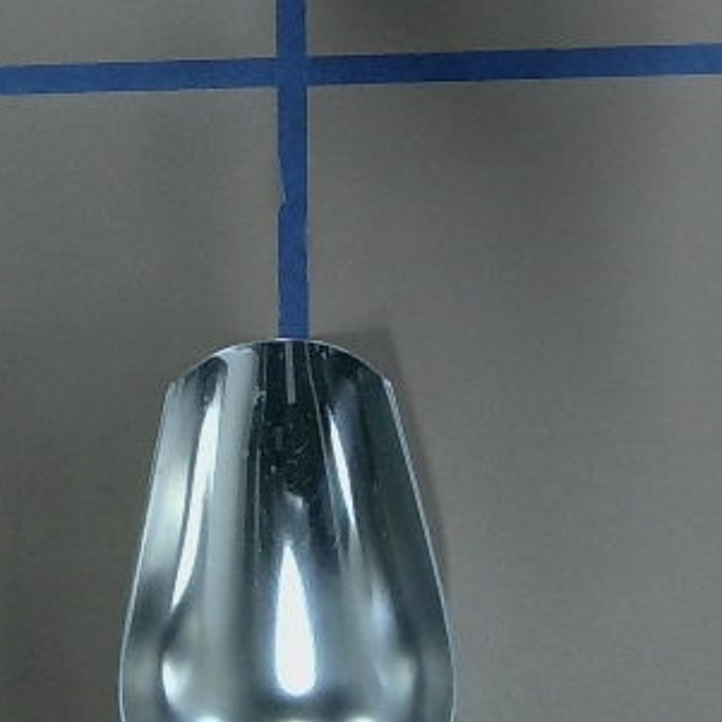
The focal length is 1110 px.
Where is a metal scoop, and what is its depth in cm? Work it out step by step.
Position in the image: (286, 588)
Edges: (135, 570), (437, 570)
Apparent size = 437 - 135 = 302 px
Physical size ≈ 9.3 cm
Distance = focal length × physical size / apparent size = 1110 × 9.3 / 302 = 34.2 cm
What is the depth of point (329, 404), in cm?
35.0
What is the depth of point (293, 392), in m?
0.351
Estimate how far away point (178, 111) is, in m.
0.375
